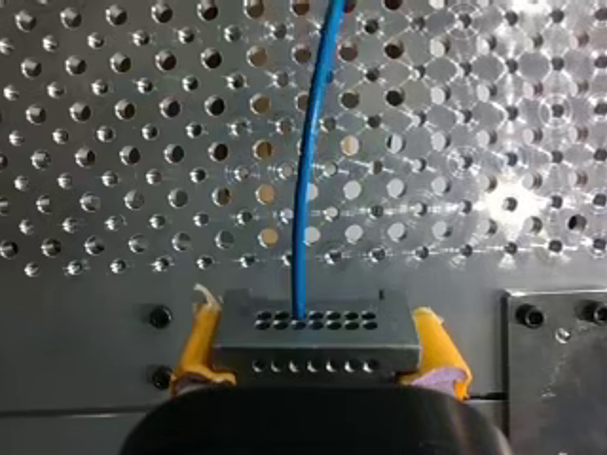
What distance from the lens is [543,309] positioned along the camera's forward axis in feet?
0.848

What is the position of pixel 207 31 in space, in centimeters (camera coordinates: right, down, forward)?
(-4.2, -8.6, 25.4)

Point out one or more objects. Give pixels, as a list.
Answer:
- blue cable (312, 143)
- connector (315, 323)

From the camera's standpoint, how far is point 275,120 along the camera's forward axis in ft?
0.845

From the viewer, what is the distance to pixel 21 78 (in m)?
0.258

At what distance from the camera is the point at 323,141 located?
258mm

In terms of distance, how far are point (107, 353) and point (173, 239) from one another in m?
0.063

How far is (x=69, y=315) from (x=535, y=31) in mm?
246

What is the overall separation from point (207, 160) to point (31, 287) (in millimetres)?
102

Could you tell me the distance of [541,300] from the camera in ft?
0.848

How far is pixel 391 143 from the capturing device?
10.22 inches

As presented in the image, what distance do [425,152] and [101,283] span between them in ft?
0.528

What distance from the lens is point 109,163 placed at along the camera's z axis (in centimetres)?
26.1

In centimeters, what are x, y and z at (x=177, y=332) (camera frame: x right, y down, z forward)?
(-5.9, 5.0, 26.8)

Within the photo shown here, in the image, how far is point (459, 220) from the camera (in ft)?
0.853
